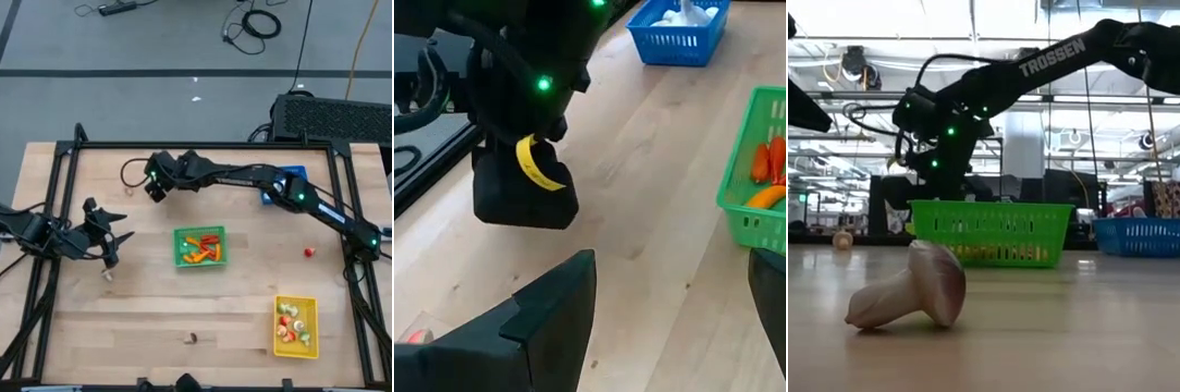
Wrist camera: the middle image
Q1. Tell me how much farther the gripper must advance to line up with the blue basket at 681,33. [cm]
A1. 40.2

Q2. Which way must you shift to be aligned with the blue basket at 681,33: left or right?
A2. right

